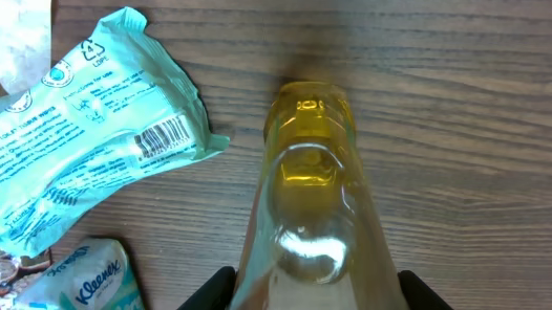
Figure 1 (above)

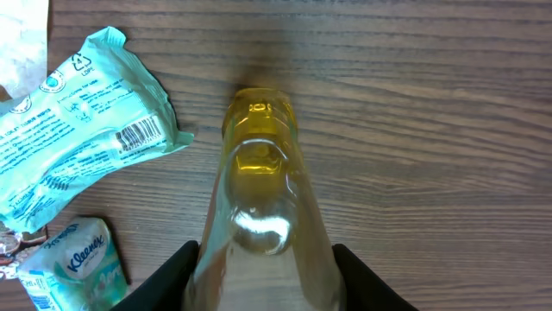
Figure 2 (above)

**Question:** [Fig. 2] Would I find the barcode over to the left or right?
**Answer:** Left.

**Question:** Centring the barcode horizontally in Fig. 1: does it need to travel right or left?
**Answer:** Right.

